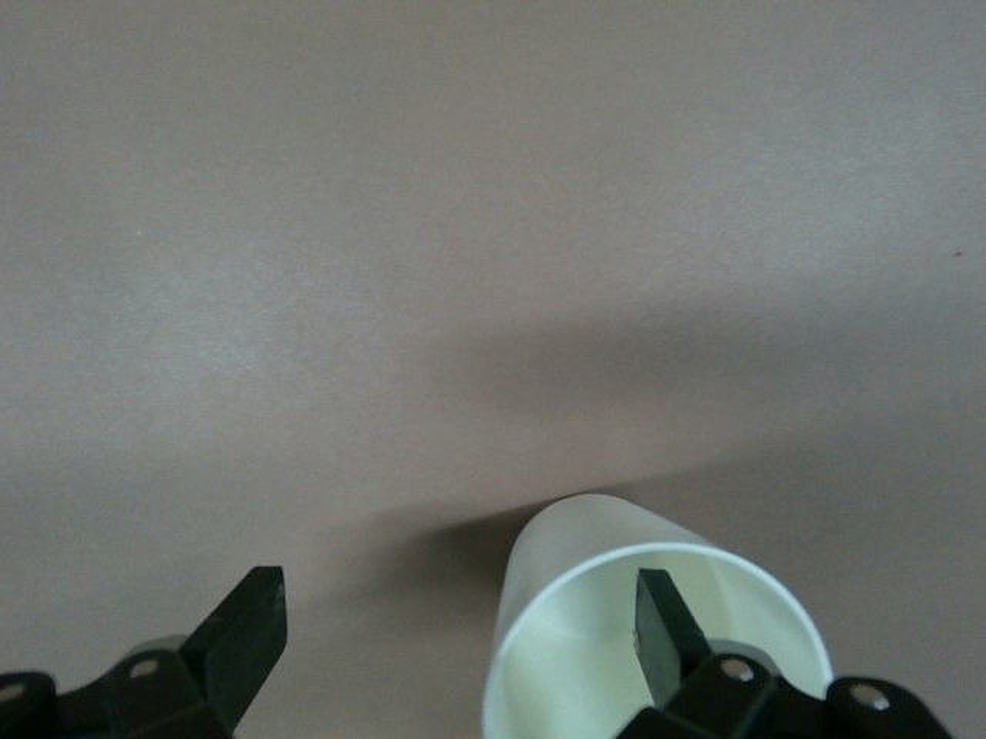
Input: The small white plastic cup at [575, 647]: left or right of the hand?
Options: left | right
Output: right
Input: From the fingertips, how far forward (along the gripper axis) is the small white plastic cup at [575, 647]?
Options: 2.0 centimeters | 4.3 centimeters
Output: 4.3 centimeters
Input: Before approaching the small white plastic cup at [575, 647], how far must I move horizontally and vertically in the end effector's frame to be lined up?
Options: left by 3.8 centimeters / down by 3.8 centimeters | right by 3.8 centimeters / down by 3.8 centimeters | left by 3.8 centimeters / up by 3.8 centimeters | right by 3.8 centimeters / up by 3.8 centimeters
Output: right by 3.8 centimeters / down by 3.8 centimeters
